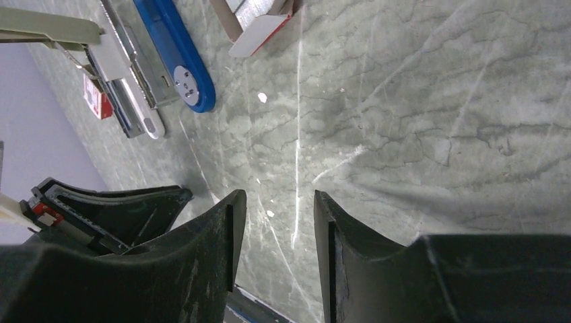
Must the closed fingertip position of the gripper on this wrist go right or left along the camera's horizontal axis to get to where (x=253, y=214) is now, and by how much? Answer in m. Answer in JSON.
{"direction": "left", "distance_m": 0.026}

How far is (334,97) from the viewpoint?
137mm

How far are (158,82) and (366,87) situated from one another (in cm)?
13.3

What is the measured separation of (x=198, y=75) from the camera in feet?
0.630

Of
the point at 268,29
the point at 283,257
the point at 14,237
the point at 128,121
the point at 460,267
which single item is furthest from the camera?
the point at 14,237

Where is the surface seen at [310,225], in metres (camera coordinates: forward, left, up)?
(0.197, -0.013, -0.044)

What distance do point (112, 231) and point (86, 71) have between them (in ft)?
0.620

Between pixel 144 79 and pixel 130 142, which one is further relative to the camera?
pixel 130 142

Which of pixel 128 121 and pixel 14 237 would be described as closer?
pixel 128 121

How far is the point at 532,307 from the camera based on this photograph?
3.0 centimetres

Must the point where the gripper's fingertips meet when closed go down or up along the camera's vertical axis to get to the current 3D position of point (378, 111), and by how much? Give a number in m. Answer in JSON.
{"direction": "up", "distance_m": 0.040}

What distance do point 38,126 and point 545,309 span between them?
0.773 m

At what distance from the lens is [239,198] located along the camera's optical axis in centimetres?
13.7

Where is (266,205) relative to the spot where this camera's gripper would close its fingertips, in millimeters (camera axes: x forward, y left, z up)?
(75, 13, -16)

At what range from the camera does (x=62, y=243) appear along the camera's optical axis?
22.0cm

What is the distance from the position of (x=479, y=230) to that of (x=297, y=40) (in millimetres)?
115

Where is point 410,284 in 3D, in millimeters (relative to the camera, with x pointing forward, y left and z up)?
(40, -17, -17)

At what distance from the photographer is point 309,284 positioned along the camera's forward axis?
237 millimetres

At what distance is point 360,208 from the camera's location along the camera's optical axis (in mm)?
160

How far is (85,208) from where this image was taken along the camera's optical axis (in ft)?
0.780

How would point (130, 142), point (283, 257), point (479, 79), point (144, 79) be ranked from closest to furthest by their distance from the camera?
point (479, 79) → point (144, 79) → point (283, 257) → point (130, 142)

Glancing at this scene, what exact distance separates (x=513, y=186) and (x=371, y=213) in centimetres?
6.7

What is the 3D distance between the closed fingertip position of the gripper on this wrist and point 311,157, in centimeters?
3.2

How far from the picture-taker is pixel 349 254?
65mm

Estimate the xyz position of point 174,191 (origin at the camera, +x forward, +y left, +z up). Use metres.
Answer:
(0.304, 0.121, -0.033)

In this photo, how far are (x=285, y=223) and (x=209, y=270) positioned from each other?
0.442 ft
